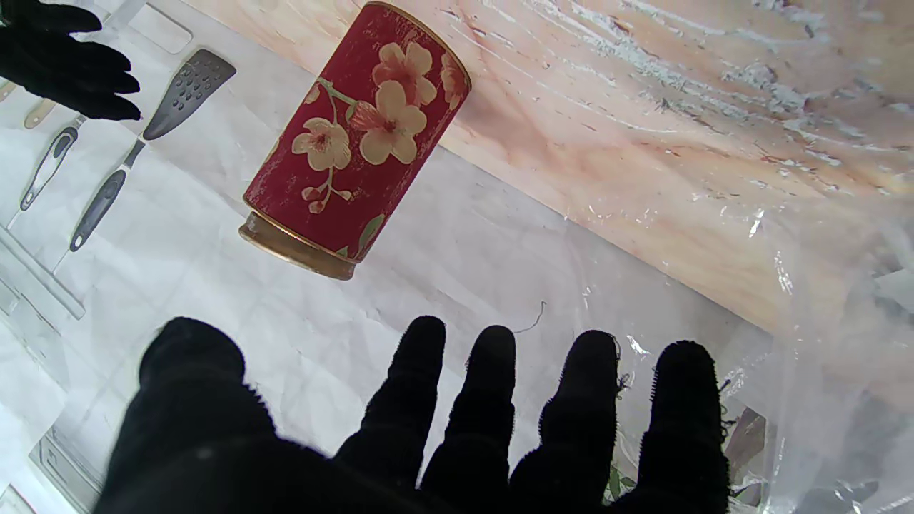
**Question:** Estimate the actual length of the tin. (Unit: m) Return JSON.
**Answer:** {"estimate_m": 0.190}

**Question:** Quick one: depth of the tin, in m? Return JSON.
**Answer:** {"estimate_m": 0.276}

